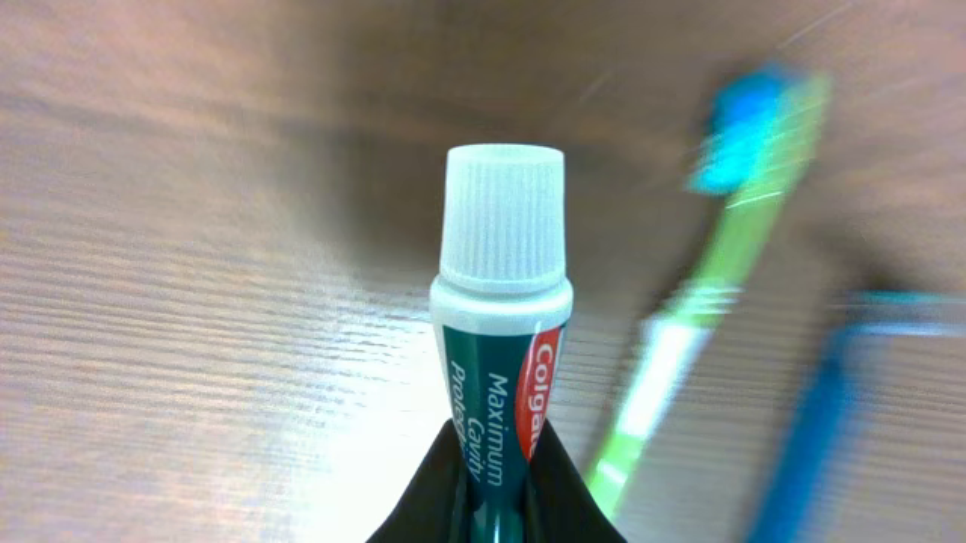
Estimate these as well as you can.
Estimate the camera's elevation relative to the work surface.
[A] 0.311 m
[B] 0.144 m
B
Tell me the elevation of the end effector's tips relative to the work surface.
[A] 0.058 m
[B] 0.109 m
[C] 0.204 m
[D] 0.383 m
A
